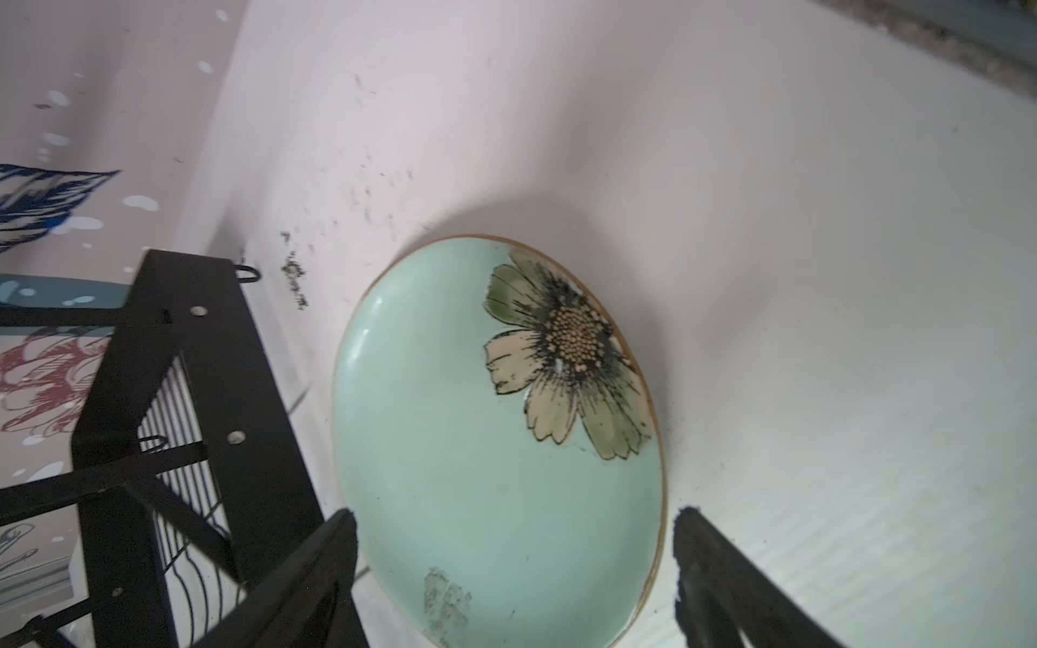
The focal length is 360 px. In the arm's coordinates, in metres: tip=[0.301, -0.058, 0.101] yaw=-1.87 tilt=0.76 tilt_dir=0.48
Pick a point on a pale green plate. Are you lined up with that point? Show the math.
Pale green plate: pixel (493, 449)
Going straight down, the gripper lands at: (606, 452)
Error right in the picture ≈ -0.060 m
Error up in the picture ≈ -0.008 m
Picture right, in the arm's axes = (cos(yaw), sin(yaw)) = (cos(-1.87), sin(-1.87)) = (-0.295, -0.956)
Picture up, in the arm's axes = (-sin(yaw), cos(yaw)) = (0.956, -0.295)
Move = error right × picture right + error up × picture up = -0.060 × (-0.295, -0.956) + (-0.008) × (0.956, -0.295) = (0.010, 0.060) m
New position = tip + move = (0.301, -0.058) + (0.010, 0.060) = (0.311, 0.002) m
Length of the move = √(0.010² + 0.060²) = 0.061 m
Lined up (within 0.02 m)? 0.061 ≥ 0.02, so no
